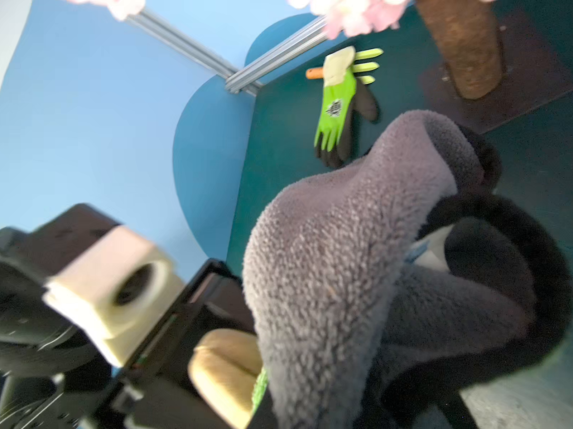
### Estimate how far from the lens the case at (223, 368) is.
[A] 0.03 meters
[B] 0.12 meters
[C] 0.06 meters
[B]

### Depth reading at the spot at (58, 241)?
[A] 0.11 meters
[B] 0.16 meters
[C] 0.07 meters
[A]

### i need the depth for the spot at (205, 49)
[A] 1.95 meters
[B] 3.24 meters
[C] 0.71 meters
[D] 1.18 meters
[C]

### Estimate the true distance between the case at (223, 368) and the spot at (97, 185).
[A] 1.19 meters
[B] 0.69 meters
[B]

